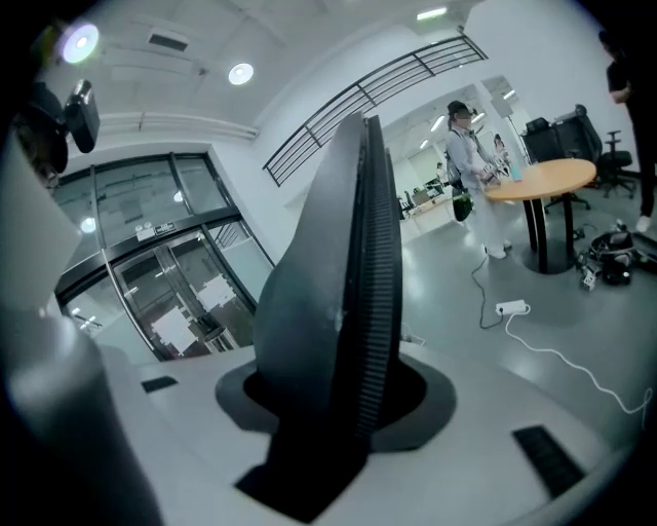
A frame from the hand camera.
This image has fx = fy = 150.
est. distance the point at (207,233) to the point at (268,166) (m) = 2.6
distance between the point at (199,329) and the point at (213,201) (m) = 2.6
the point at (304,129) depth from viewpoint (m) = 3.1
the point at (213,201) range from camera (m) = 2.7
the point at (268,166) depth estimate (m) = 3.7
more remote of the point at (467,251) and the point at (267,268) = point at (267,268)
